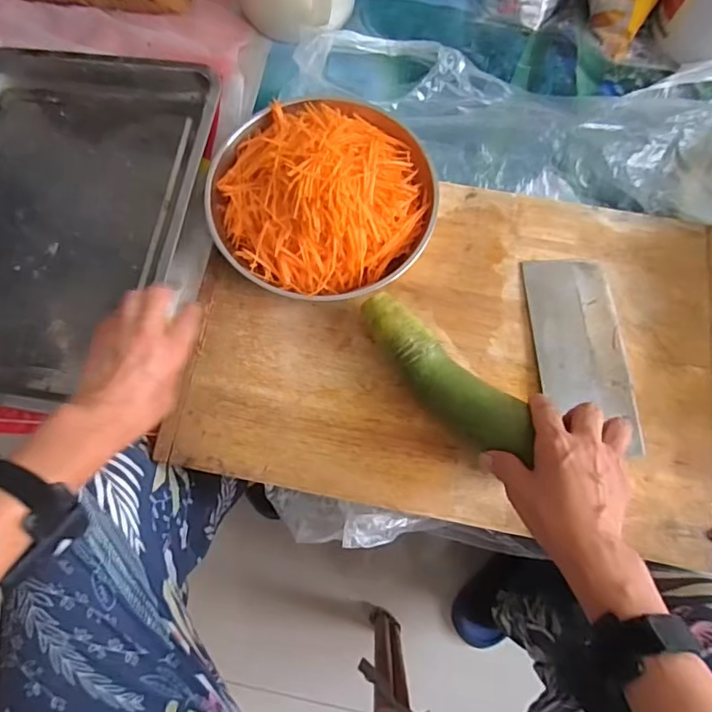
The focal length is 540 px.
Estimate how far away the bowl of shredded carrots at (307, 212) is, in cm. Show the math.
Edges: (204, 199), (438, 199)
True span: about 25.3 cm
Apparent span = 438 - 204 = 234 px
Distance = focal length * true span / apparent span = 540 * 25.3 / 234 = 58.4 cm
